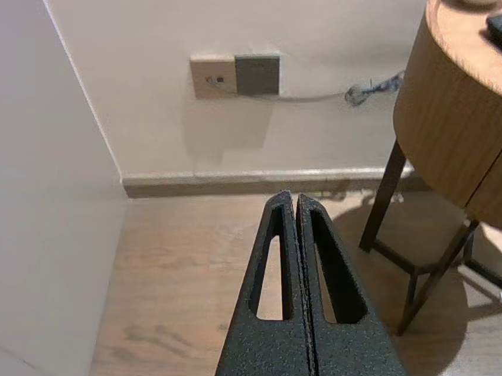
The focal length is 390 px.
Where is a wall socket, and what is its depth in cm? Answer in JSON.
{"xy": [245, 74], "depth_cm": 83.2}
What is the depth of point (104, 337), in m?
0.84
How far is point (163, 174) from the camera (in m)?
1.09
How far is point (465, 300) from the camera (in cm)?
85.2
